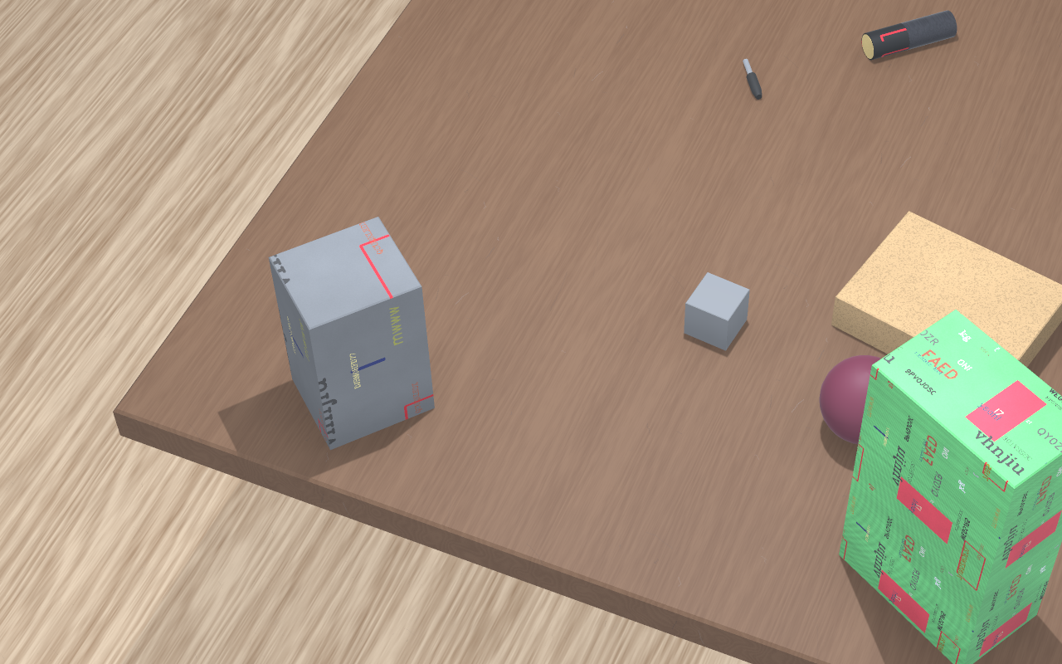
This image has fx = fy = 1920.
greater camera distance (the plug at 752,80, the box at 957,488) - the plug
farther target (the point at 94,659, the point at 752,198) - the point at 94,659
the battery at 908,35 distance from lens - 145 cm
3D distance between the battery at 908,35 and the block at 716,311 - 33 cm
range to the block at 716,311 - 126 cm
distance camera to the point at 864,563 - 115 cm
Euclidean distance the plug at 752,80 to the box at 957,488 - 50 cm
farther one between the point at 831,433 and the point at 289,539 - the point at 289,539
